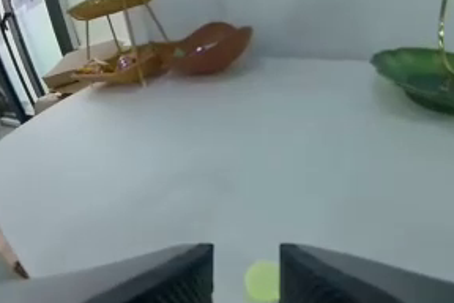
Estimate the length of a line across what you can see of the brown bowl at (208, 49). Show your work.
Real size ≈ 19.3 cm
Opposite edges: (172, 70), (251, 27)
Size in pixels = √((251 − 172)² + (70 − 27)²) = 90 px
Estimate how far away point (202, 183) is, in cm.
24.8
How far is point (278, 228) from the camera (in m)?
0.19
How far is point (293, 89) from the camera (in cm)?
41.6
